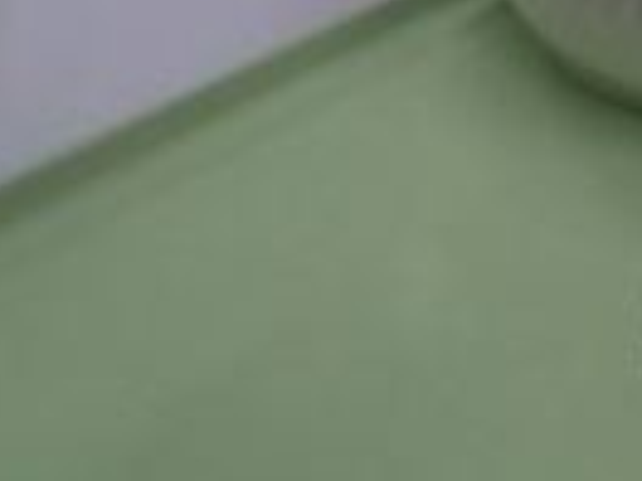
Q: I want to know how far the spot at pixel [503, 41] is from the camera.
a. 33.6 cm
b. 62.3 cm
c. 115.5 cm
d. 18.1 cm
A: a
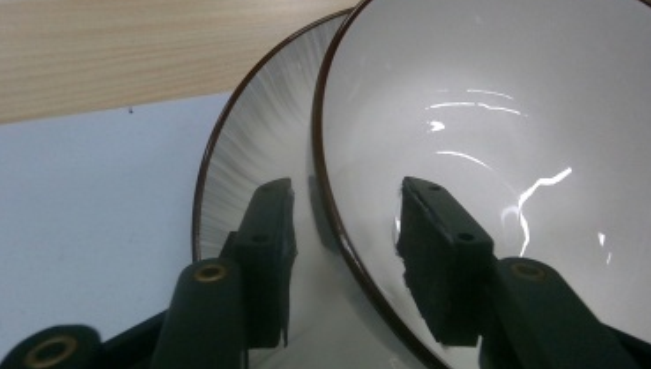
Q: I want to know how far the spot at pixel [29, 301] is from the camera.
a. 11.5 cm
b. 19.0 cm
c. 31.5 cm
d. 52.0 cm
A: a
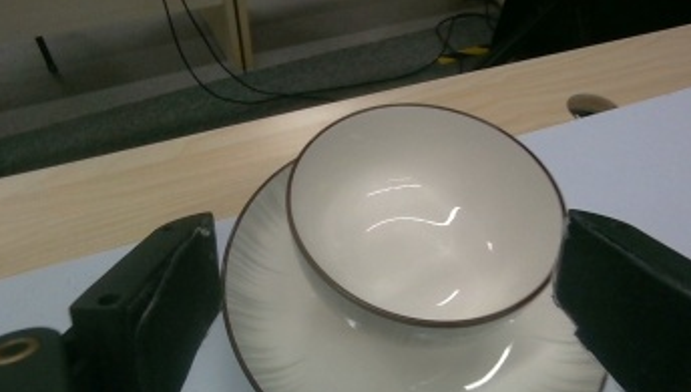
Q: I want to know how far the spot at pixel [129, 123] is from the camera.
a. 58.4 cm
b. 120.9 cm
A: b
